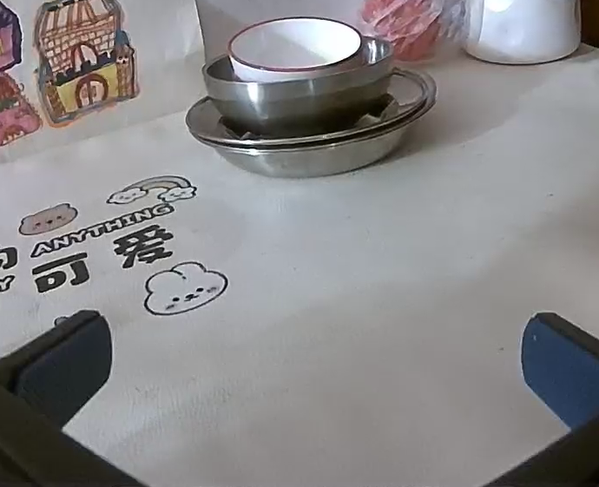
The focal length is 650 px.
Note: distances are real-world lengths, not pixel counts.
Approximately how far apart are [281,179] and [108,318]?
147 millimetres

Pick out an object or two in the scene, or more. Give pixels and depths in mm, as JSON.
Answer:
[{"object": "steel bowl", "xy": [299, 98], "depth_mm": 372}]

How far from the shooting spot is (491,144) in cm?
39.1

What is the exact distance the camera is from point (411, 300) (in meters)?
0.275

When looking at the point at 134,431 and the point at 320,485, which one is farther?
the point at 134,431

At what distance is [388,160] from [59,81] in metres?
0.273

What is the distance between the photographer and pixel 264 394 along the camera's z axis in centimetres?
24.1

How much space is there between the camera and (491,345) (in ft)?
0.794

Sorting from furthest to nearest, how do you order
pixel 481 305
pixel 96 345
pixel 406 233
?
pixel 406 233 → pixel 481 305 → pixel 96 345

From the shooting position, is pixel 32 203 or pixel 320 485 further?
pixel 32 203

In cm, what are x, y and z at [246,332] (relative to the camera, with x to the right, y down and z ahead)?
(-2.2, 3.8, 27.4)

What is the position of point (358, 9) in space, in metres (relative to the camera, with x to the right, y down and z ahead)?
(0.055, -0.217, 0.570)

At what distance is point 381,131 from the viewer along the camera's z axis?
14.16 inches

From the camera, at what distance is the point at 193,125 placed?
1.338 feet

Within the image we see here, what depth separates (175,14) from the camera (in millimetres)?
500

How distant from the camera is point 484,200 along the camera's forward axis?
335mm

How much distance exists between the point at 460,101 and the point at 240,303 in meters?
0.260

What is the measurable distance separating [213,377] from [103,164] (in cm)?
25.7
